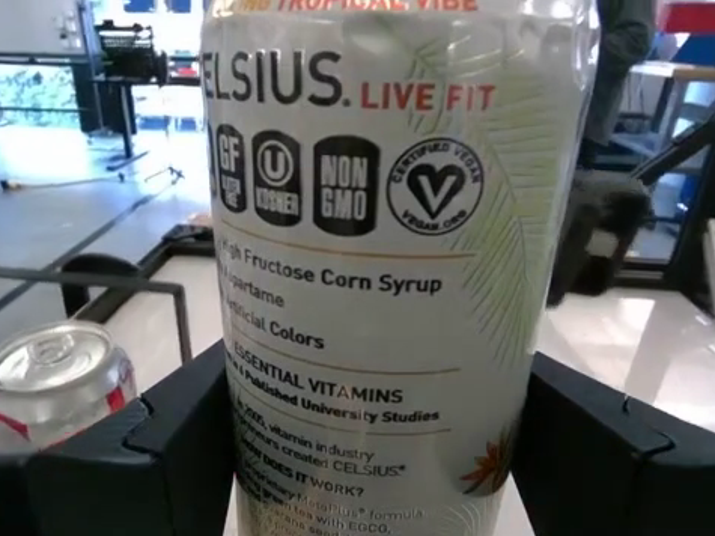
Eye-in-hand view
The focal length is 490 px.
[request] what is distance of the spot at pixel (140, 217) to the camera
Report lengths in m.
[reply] 3.07 meters
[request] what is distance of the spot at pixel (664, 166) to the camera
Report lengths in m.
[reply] 0.64 meters
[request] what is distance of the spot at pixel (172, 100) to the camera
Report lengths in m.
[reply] 4.06 meters
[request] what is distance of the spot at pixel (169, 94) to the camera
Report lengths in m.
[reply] 4.04 meters
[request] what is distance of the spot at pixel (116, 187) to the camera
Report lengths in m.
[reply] 3.61 meters
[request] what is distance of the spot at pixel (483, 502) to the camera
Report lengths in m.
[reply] 0.08 meters
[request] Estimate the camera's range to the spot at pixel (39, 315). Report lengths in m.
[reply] 1.98 meters
